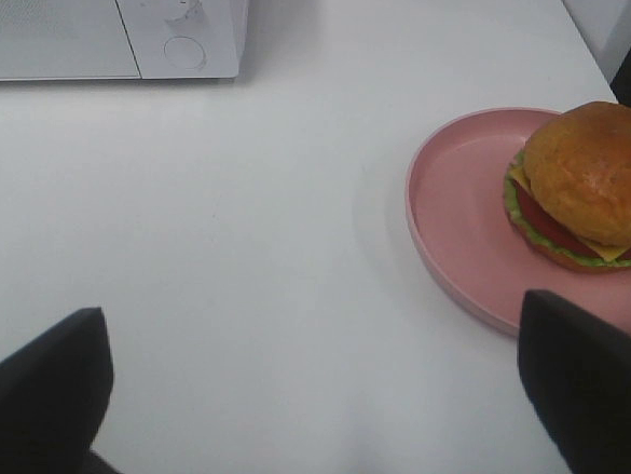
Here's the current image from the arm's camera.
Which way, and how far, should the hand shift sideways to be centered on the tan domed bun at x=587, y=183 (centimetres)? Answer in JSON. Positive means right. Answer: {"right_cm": 17.7}
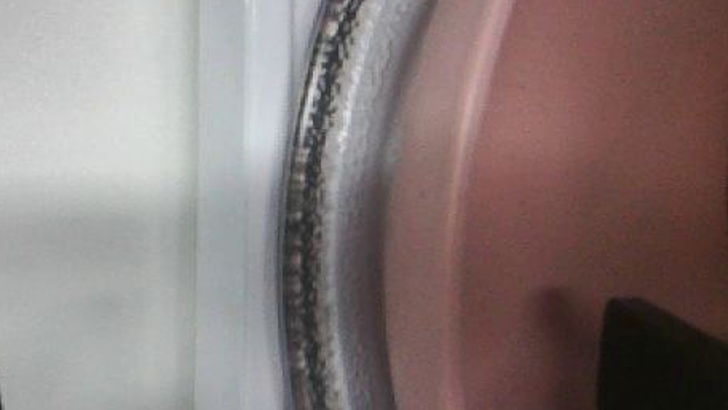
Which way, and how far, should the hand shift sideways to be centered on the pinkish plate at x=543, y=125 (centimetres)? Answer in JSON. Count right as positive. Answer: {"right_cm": 4.6}
